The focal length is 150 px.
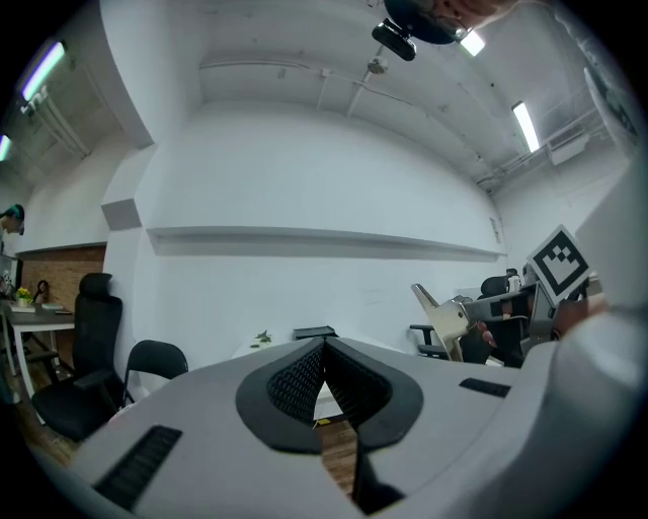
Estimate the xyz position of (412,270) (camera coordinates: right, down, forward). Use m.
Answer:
(0.885, 0.095, 1.380)

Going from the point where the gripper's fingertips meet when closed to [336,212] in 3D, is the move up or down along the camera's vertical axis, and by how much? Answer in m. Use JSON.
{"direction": "up", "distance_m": 0.411}

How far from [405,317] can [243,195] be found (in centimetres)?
165.5

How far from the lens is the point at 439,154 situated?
197.3cm

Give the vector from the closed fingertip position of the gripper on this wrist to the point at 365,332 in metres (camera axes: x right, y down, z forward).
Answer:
(0.324, 0.520, 1.008)

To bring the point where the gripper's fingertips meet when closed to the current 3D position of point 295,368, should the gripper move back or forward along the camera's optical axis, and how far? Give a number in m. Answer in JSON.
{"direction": "back", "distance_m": 0.037}

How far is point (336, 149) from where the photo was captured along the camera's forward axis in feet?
4.200

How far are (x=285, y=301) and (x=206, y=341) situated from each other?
62.9 cm

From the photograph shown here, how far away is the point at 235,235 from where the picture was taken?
3.377ft

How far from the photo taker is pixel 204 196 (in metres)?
0.865

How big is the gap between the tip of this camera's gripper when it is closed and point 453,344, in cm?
20.4

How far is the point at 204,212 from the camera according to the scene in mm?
846

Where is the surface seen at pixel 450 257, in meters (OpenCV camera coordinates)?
(1.610, -0.033, 1.608)

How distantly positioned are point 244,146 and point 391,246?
1592 millimetres

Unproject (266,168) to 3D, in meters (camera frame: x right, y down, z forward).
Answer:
(-0.432, -0.708, 1.034)

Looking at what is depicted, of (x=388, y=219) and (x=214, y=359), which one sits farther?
(x=388, y=219)

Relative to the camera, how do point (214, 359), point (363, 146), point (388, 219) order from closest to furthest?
point (214, 359), point (388, 219), point (363, 146)

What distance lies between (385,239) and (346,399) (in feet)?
4.451

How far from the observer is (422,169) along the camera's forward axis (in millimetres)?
1641

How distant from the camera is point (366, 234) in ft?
3.799

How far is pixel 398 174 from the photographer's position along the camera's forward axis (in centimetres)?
143.9

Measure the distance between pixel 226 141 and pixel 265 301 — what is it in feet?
4.600

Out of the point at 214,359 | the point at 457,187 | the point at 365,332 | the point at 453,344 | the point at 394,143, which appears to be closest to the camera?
the point at 453,344

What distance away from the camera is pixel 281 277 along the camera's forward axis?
1.056 metres

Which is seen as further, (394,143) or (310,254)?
(394,143)

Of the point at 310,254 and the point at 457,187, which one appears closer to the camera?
the point at 310,254

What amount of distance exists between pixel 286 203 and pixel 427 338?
1591 mm
